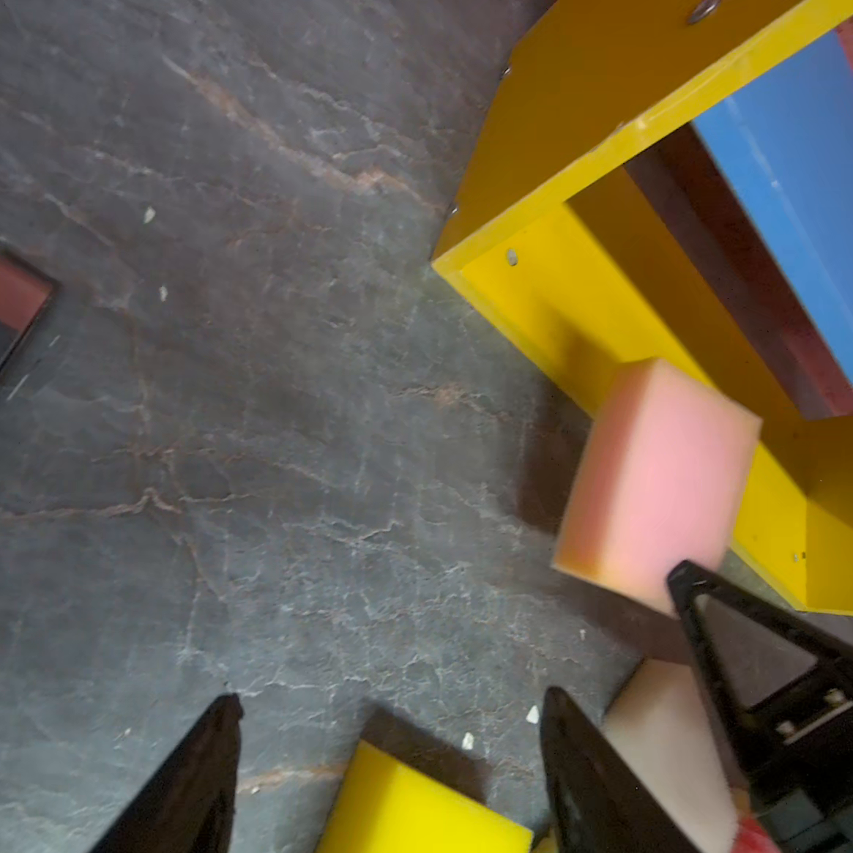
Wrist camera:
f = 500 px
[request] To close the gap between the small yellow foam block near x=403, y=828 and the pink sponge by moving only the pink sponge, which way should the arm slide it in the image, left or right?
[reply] Left
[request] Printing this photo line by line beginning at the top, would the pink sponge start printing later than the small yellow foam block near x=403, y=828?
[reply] No
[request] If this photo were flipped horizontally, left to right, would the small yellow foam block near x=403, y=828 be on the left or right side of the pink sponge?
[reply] Right
